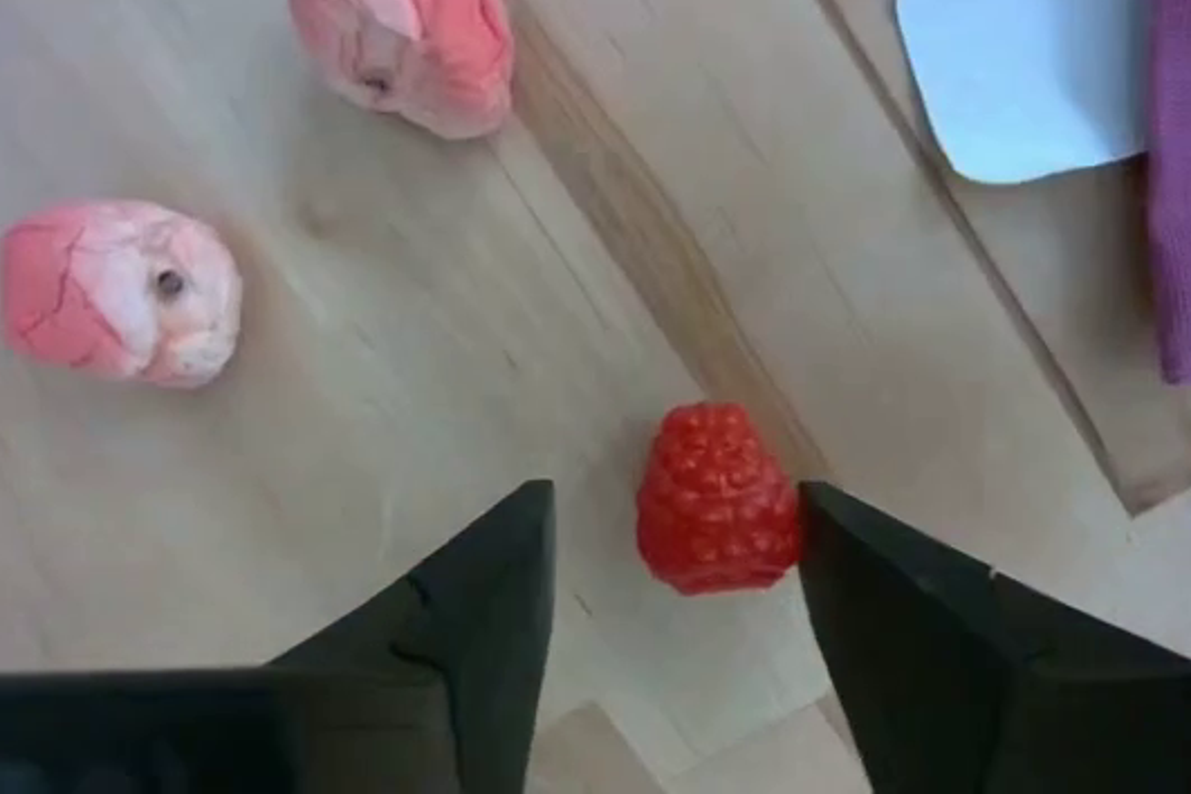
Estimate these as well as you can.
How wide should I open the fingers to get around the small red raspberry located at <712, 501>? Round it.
2 cm wide.
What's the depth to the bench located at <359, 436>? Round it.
Around 11 cm.
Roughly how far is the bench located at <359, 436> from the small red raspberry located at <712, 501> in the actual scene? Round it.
Roughly 6 cm.
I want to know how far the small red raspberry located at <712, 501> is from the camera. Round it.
Depth: 10 cm.
